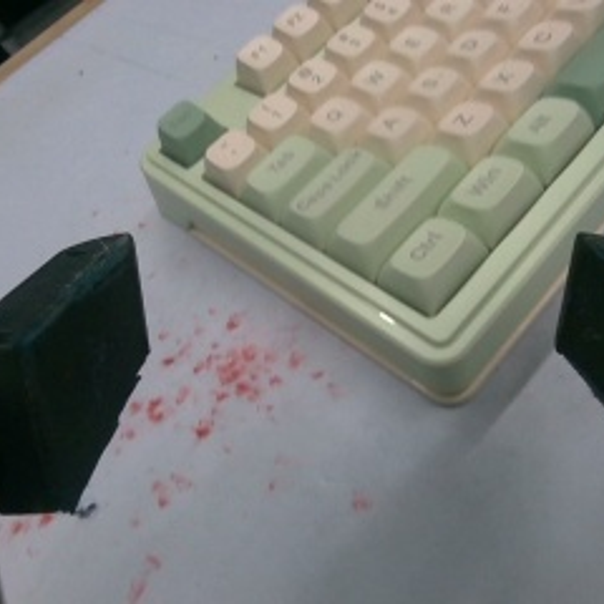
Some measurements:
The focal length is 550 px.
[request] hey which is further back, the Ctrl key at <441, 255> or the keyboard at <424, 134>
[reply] The keyboard is more distant.
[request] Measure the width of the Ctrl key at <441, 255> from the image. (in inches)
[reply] About 0.9 inches.
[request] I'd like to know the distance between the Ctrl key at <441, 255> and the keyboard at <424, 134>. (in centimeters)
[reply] It's about 4.6 centimeters.
